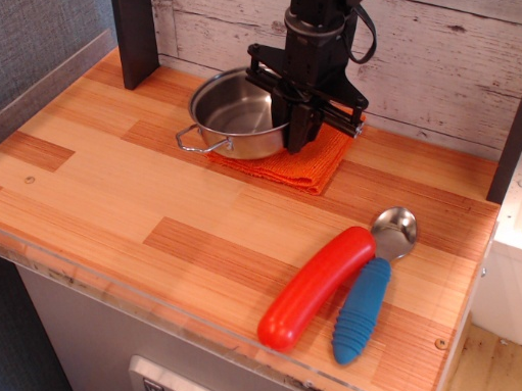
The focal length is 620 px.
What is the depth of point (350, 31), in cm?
43.3
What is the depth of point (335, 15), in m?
0.398
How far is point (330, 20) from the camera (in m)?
0.395
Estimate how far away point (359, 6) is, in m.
0.404
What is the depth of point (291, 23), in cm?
40.4
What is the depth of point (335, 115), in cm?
44.5
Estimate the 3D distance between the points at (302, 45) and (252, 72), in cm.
6.4
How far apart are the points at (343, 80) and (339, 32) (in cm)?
4.8
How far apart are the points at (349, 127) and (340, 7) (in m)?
0.084
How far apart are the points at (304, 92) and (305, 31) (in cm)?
6.6
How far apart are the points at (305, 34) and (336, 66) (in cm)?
5.6
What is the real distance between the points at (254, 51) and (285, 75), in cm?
3.4
